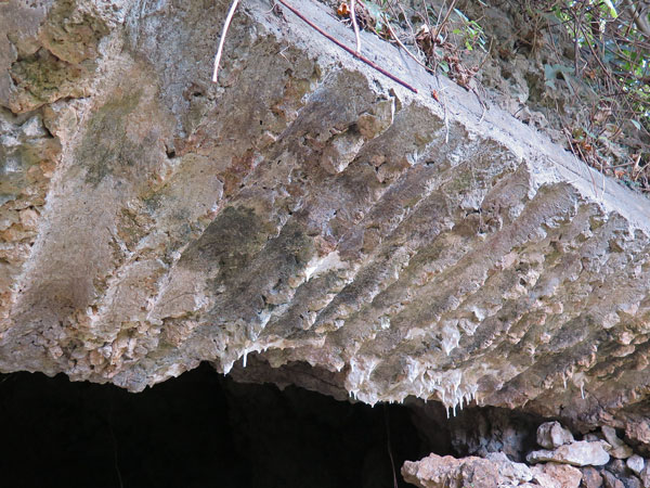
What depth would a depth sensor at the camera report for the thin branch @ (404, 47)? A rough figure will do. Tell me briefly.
354cm from the camera.
